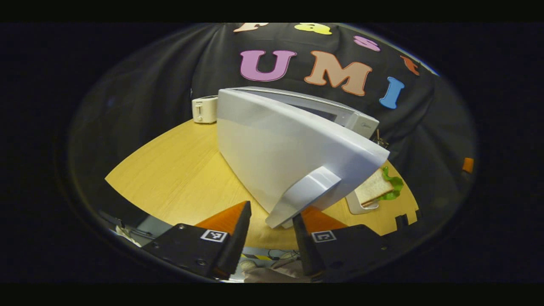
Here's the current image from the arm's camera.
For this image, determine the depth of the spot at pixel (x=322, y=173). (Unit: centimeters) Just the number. 10.5
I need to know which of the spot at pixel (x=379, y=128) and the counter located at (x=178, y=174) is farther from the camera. spot at pixel (x=379, y=128)
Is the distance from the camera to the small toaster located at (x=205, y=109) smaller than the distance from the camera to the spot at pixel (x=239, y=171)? Nope
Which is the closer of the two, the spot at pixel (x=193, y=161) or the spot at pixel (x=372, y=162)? spot at pixel (x=372, y=162)
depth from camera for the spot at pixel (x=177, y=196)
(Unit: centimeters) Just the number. 23.6
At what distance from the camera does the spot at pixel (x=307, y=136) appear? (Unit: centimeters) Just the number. 11.6
